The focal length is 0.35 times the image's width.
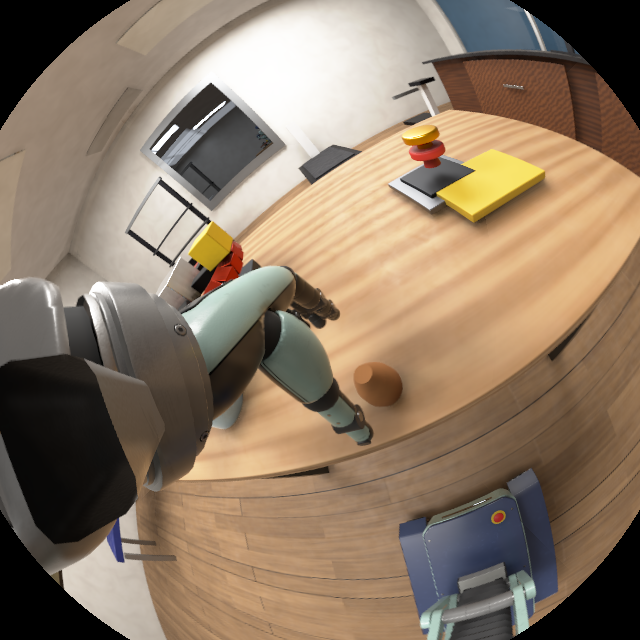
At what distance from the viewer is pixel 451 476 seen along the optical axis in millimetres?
614

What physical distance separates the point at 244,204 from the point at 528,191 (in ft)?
13.29

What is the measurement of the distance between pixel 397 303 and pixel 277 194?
3922 millimetres

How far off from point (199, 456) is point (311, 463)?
258 millimetres

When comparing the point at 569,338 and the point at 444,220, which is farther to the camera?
the point at 569,338

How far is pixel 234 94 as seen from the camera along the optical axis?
6.305 feet

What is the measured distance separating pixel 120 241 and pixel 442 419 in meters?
5.34

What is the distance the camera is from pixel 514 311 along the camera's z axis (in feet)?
0.52

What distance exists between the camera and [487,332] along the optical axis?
0.552 feet

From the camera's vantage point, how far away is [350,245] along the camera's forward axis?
0.35 meters

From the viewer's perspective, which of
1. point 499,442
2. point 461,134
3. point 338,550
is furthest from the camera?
point 338,550

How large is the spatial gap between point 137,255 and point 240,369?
522.3 cm

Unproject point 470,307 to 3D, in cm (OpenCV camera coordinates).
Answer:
(15.1, -1.3, 18.9)

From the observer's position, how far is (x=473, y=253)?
21.1cm

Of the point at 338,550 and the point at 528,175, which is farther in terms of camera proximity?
the point at 338,550

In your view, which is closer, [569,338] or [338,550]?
[569,338]

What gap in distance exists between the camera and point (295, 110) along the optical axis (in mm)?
2366

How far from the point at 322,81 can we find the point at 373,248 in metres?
3.93

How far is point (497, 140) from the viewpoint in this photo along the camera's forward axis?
0.25 metres

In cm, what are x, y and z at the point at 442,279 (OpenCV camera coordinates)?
(13.7, -4.5, 22.3)

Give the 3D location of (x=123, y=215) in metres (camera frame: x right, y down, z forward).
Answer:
(-3.717, -1.976, 2.748)

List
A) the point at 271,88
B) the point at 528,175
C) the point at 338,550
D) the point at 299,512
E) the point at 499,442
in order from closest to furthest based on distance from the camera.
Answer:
1. the point at 528,175
2. the point at 499,442
3. the point at 338,550
4. the point at 299,512
5. the point at 271,88

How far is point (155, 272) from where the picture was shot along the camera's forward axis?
3851 millimetres
